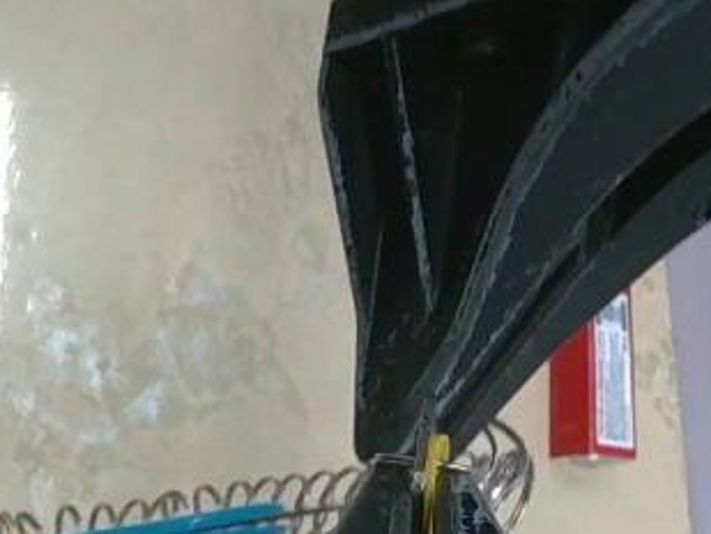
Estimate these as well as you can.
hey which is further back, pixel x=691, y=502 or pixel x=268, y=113 Pixel x=691, y=502.
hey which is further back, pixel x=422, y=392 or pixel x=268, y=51 Pixel x=268, y=51.
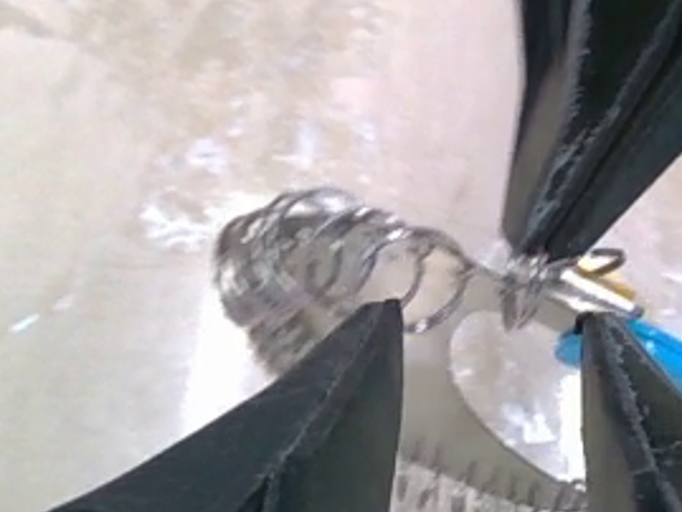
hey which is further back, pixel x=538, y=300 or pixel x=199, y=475 Pixel x=538, y=300.
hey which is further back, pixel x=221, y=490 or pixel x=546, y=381 Pixel x=546, y=381.
